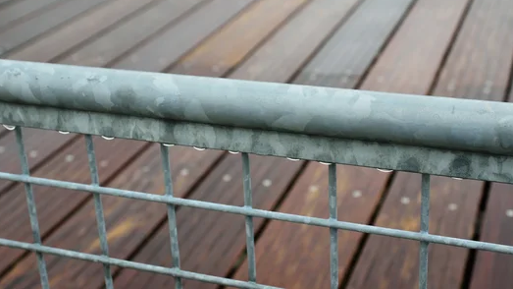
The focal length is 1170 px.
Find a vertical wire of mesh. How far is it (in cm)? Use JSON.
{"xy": [248, 219], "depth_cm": 85.5}
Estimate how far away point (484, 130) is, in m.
0.745
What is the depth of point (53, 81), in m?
0.838
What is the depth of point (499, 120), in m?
0.742
